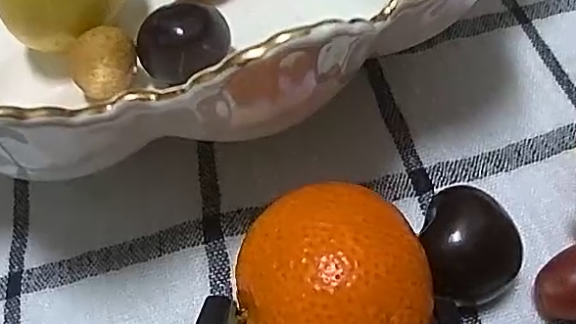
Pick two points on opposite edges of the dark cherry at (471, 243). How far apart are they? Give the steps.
Actual size ≈ 2.8 cm
Edges: (456, 186), (488, 304)
Apparent size = sqrt((488 - 456)^2 + (304 - 186)^2) = 122 px
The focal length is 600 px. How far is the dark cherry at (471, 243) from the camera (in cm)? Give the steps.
Distance from the camera = focal length * actual size / apparent size = 600 * 2.8 / 122 = 13.8 cm
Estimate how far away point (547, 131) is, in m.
0.169
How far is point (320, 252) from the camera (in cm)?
10.3
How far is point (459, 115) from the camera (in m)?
0.175
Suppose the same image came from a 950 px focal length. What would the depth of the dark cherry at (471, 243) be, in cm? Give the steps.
Distance from the camera = focal length * actual size / apparent size = 950 * 2.8 / 122 = 21.8 cm
